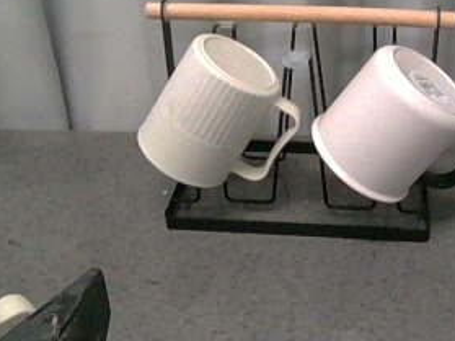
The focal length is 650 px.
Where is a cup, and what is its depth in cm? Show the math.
Pixel: (222, 90)
Edge pixels: (185, 184), (262, 57)
Span in the image = √((262 − 185)² + (184 − 57)²) = 149 px
Real span ≈ 11.6 cm
Depth = focal length × real span / span in the image = 650 × 11.6 / 149 = 50.6 cm
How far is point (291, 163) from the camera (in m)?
0.639
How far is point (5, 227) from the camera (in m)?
0.558
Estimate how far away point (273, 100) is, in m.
0.493
